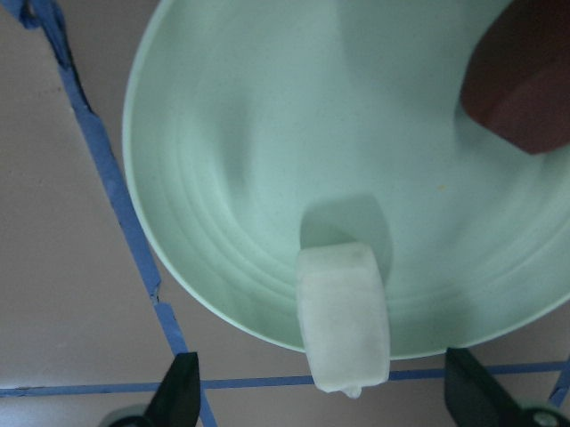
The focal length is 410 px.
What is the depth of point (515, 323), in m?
0.19
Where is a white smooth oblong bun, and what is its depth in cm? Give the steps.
Pixel: (342, 316)
Endpoints: (334, 244), (352, 397)
Span in the image = √((352 − 334)² + (397 − 244)²) = 154 px
Physical span ≈ 6.6 cm
Depth = focal length × physical span ÷ span in the image = 410 × 6.6 ÷ 154 = 17.6 cm
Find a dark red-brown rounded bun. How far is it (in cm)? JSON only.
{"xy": [520, 79], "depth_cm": 11.4}
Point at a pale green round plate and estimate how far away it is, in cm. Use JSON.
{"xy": [249, 132], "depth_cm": 15.3}
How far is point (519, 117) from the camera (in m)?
0.12
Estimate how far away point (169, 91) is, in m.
0.13
